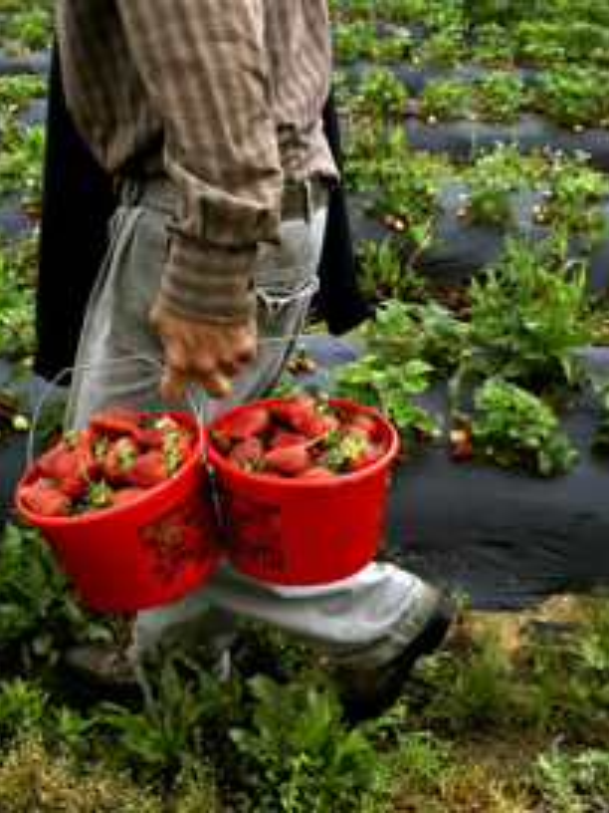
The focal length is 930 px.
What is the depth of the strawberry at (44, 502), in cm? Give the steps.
Edge pixels: (19, 497), (70, 500)
True size ≈ 9.1 cm
Apparent size = √((70 − 19)² + (500 − 497)²) = 51 px
Depth = focal length × true size ÷ apparent size = 930 × 9.1 ÷ 51 = 165.9 cm
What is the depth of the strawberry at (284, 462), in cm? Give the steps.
Edge pixels: (264, 460), (310, 460)
True size ≈ 8.2 cm
Apparent size = 310 − 264 = 46 px
Depth = focal length × true size ÷ apparent size = 930 × 8.2 ÷ 46 = 165.8 cm
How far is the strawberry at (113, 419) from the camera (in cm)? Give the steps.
Edge pixels: (87, 419), (140, 422)
True size ≈ 10.0 cm
Apparent size = √((140 − 87)² + (422 − 419)²) = 53 px
Depth = focal length × true size ÷ apparent size = 930 × 10.0 ÷ 53 = 175.5 cm
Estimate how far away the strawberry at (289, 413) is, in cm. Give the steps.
Edge pixels: (274, 399), (309, 416)
True size ≈ 7.8 cm
Apparent size = √((309 − 274)² + (416 − 399)²) = 39 px
Depth = focal length × true size ÷ apparent size = 930 × 7.8 ÷ 39 = 186.0 cm
